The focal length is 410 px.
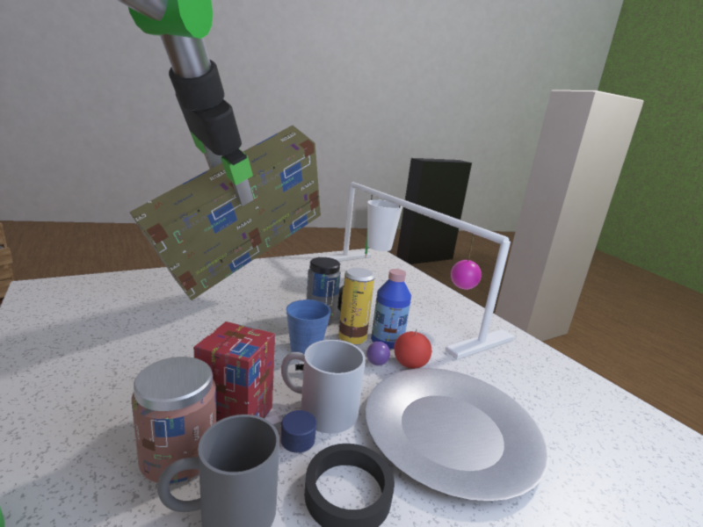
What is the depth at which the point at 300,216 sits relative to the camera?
0.80 meters

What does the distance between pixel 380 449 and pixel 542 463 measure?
19.9 cm

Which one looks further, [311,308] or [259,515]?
[311,308]

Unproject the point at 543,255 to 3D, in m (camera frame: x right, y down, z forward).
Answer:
(0.935, -0.041, 1.985)

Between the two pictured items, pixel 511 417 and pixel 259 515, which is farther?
pixel 511 417

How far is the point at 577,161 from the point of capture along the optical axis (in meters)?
1.81

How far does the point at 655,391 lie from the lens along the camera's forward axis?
1.90 m

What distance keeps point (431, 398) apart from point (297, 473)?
236 mm

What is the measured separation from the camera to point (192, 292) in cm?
72.1

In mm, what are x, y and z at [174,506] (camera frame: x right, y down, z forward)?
(-167, 230, 385)

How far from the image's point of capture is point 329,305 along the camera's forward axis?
772mm

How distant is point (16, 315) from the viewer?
2.352 ft

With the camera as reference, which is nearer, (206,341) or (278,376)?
(206,341)

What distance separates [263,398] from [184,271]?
10.68 inches

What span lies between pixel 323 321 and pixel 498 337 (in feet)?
1.18

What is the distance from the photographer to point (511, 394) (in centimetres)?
64.7

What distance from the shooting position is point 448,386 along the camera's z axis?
0.63m
